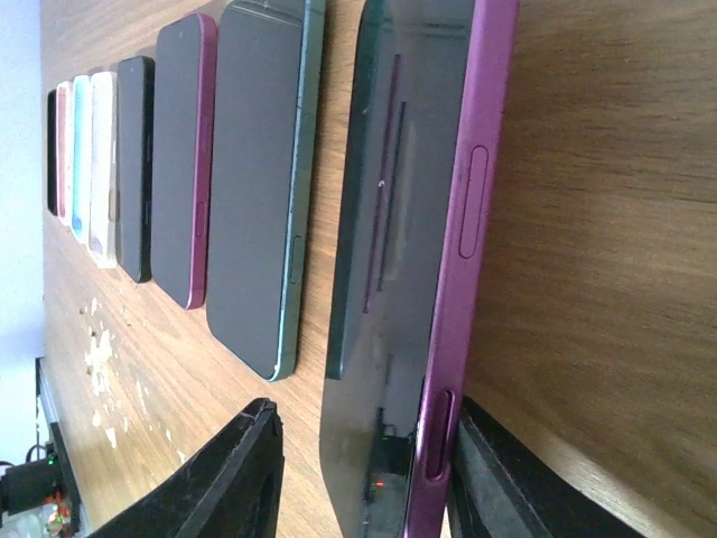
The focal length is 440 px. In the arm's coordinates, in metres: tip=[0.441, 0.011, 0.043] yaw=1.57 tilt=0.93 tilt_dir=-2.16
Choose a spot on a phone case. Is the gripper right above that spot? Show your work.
Phone case: pixel (98, 206)
Going straight down, the gripper lands at: (375, 417)
Error right in the picture: about -0.368 m
Error up in the picture: about 0.093 m
Picture right, in the arm's axes = (cos(yaw), sin(yaw)) = (cos(1.57), sin(1.57)) = (0.001, 1.000)
Picture up, in the arm's axes = (-sin(yaw), cos(yaw)) = (-1.000, 0.001)
Move = error right * picture right + error up * picture up = -0.368 * (0.001, 1.000) + 0.093 * (-1.000, 0.001) = (-0.093, -0.368) m
Goal = tip + move = (0.441, 0.011) + (-0.093, -0.368) = (0.348, -0.357) m
Length of the move = sqrt((-0.093)^2 + (-0.368)^2) = 0.380 m
Lined up (within 0.02 m)? 0.380 >= 0.02, so no
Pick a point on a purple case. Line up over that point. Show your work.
Purple case: pixel (185, 70)
Going straight down, the gripper lands at: (375, 417)
Error right in the picture: about -0.145 m
Error up in the picture: about 0.133 m
Picture right, in the arm's axes = (cos(yaw), sin(yaw)) = (cos(1.57), sin(1.57)) = (0.001, 1.000)
Picture up, in the arm's axes = (-sin(yaw), cos(yaw)) = (-1.000, 0.001)
Move = error right * picture right + error up * picture up = -0.145 * (0.001, 1.000) + 0.133 * (-1.000, 0.001) = (-0.133, -0.145) m
Goal = tip + move = (0.441, 0.011) + (-0.133, -0.145) = (0.308, -0.134) m
Length of the move = sqrt((-0.133)^2 + (-0.145)^2) = 0.197 m
Lined up before the move (within 0.02 m)? 0.197 >= 0.02, so no
